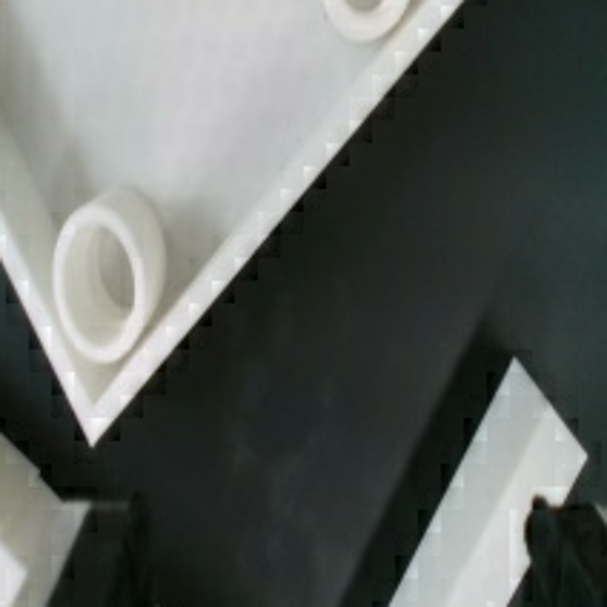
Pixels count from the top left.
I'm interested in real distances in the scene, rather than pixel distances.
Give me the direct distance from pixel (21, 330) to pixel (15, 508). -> roughly 4.1 centimetres
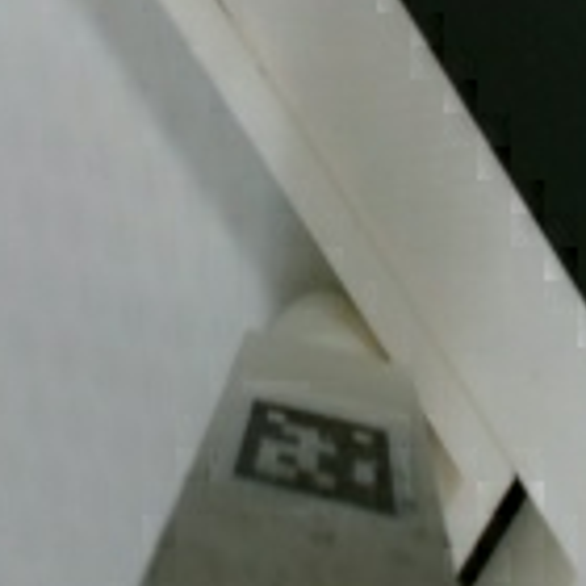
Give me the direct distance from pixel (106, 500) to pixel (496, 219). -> roughly 9.4 centimetres
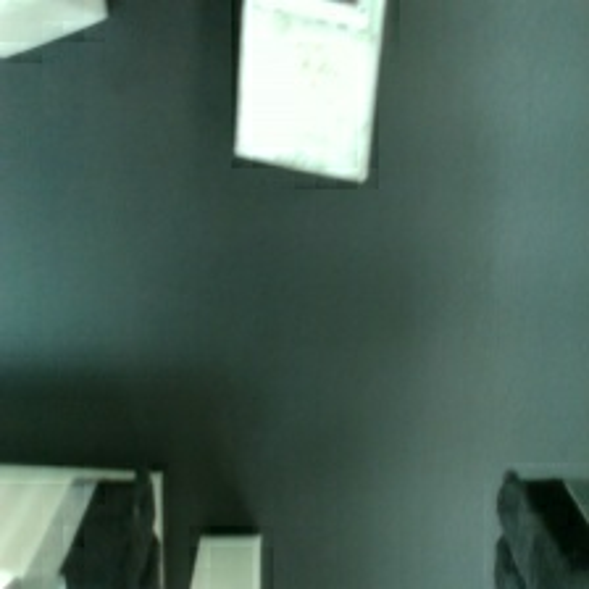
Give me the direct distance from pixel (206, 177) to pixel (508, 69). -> roughly 9.2 centimetres
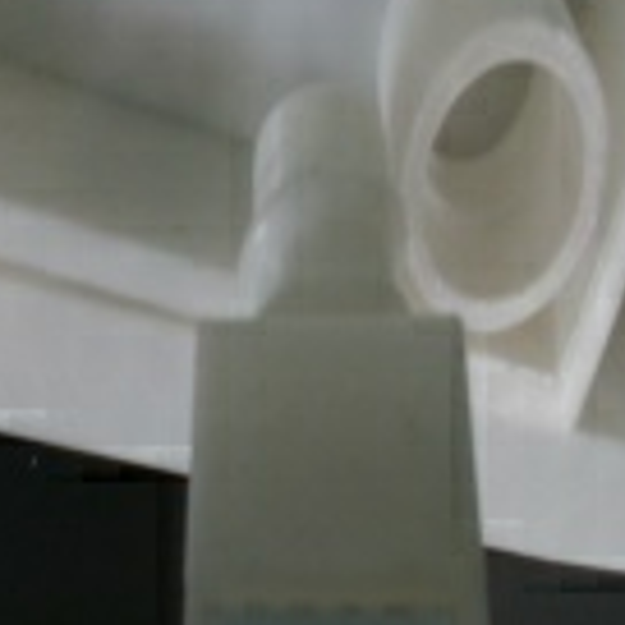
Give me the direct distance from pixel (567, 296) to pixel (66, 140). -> roughly 9.2 centimetres
